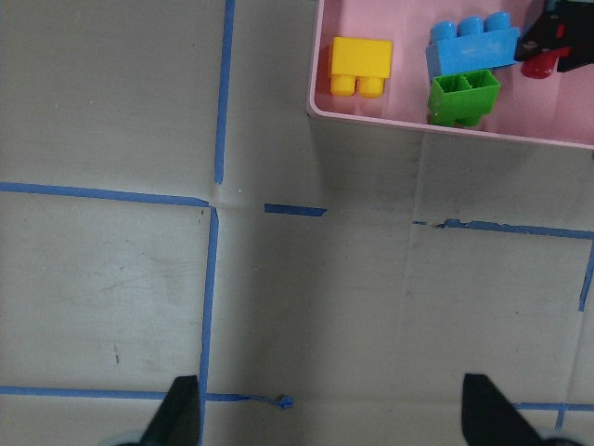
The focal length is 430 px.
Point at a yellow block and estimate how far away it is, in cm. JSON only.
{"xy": [357, 59], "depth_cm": 45.7}
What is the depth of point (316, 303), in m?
0.527
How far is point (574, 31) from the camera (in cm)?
37.2
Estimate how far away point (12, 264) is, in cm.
48.1
